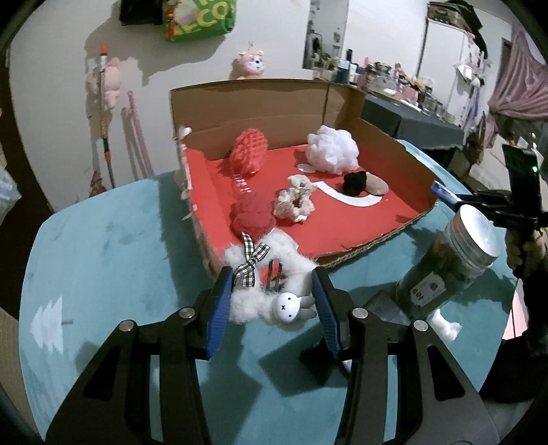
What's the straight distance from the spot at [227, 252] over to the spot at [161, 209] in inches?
8 in
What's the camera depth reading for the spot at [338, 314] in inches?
3 in
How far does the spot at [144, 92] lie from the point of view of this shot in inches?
30 in
